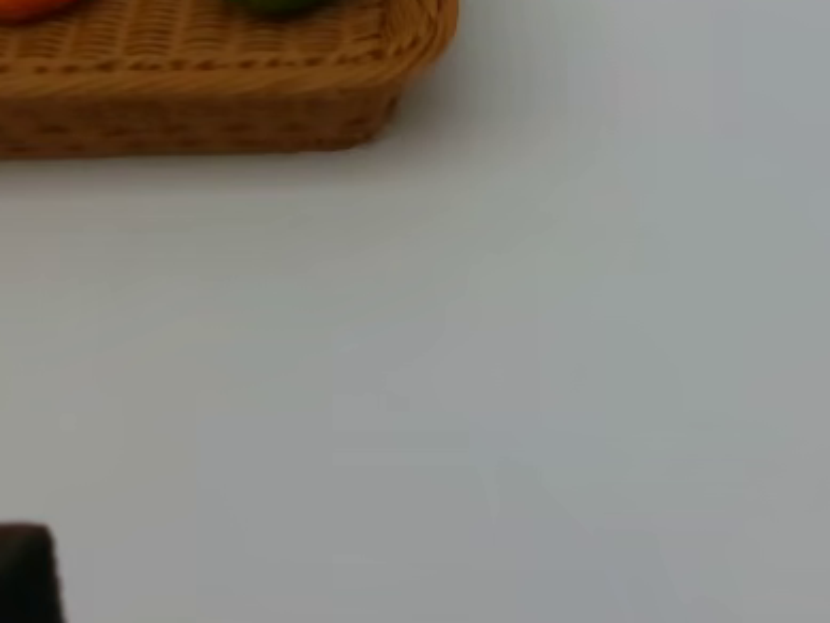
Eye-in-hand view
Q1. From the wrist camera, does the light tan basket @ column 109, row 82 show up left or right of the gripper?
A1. Left.

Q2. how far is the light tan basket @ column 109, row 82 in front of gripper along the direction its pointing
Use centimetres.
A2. 37.0 centimetres.

